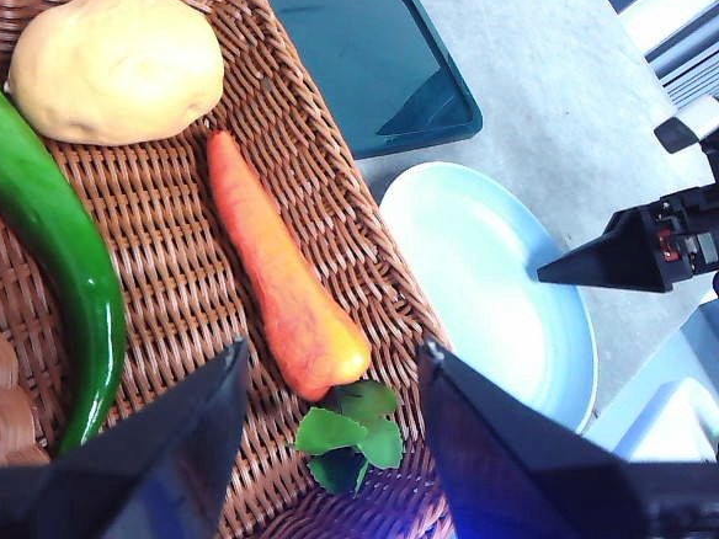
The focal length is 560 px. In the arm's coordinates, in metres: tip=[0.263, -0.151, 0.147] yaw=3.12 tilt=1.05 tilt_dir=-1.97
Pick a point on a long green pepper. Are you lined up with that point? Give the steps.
Long green pepper: at (42, 233)
Going straight down, the gripper lands at: (158, 466)
Offset right in the picture ≈ -0.068 m
Offset up in the picture ≈ 0.073 m
Picture right, in the arm's axes = (cos(yaw), sin(yaw)) = (cos(3.12), sin(3.12)) = (-1.000, 0.022)
Picture up, in the arm's axes = (-sin(yaw), cos(yaw)) = (-0.022, -1.000)
Move = offset right * picture right + offset up * picture up = -0.068 * (-1.000, 0.022) + 0.073 * (-0.022, -1.000) = (0.066, -0.074) m
New position = tip + move = (0.263, -0.151) + (0.066, -0.074) = (0.329, -0.225) m
Distance to move = sqrt(0.066^2 + (-0.074)^2) = 0.099 m
Lined up (within 0.02 m)? 0.099 >= 0.02, so no
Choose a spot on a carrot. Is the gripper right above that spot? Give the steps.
Carrot: at (281, 275)
Going straight down, the gripper lands at: (158, 466)
Offset right in the picture ≈ 0.032 m
Offset up in the picture ≈ 0.081 m
Picture right, in the arm's axes = (cos(yaw), sin(yaw)) = (cos(3.12), sin(3.12)) = (-1.000, 0.022)
Picture up, in the arm's axes = (-sin(yaw), cos(yaw)) = (-0.022, -1.000)
Move = offset right * picture right + offset up * picture up = 0.032 * (-1.000, 0.022) + 0.081 * (-0.022, -1.000) = (-0.034, -0.080) m
New position = tip + move = (0.263, -0.151) + (-0.034, -0.080) = (0.229, -0.231) m
Distance to move = sqrt((-0.034)^2 + (-0.080)^2) = 0.087 m
Lined up (within 0.02 m)? 0.087 >= 0.02, so no
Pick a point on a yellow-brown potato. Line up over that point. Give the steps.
Yellow-brown potato: at (117, 65)
Going straight down, the gripper lands at: (158, 466)
Offset right in the picture ≈ -0.061 m
Offset up in the picture ≈ 0.137 m
Picture right, in the arm's axes = (cos(yaw), sin(yaw)) = (cos(3.12), sin(3.12)) = (-1.000, 0.022)
Picture up, in the arm's axes = (-sin(yaw), cos(yaw)) = (-0.022, -1.000)
Move = offset right * picture right + offset up * picture up = -0.061 * (-1.000, 0.022) + 0.137 * (-0.022, -1.000) = (0.058, -0.138) m
New position = tip + move = (0.263, -0.151) + (0.058, -0.138) = (0.321, -0.289) m
Distance to move = sqrt(0.058^2 + (-0.138)^2) = 0.150 m
Lined up before moving (within 0.02 m)? 0.150 >= 0.02, so no
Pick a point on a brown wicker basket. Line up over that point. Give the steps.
Brown wicker basket: at (337, 213)
Going straight down, the gripper lands at: (158, 466)
Offset right in the picture ≈ 0.058 m
Offset up in the picture ≈ 0.122 m
Picture right, in the arm's axes = (cos(yaw), sin(yaw)) = (cos(3.12), sin(3.12)) = (-1.000, 0.022)
Picture up, in the arm's axes = (-sin(yaw), cos(yaw)) = (-0.022, -1.000)
Move = offset right * picture right + offset up * picture up = 0.058 * (-1.000, 0.022) + 0.122 * (-0.022, -1.000) = (-0.061, -0.121) m
New position = tip + move = (0.263, -0.151) + (-0.061, -0.121) = (0.202, -0.272) m
Distance to move = sqrt((-0.061)^2 + (-0.121)^2) = 0.136 m
Lined up before moving (within 0.02 m)? 0.136 >= 0.02, so no
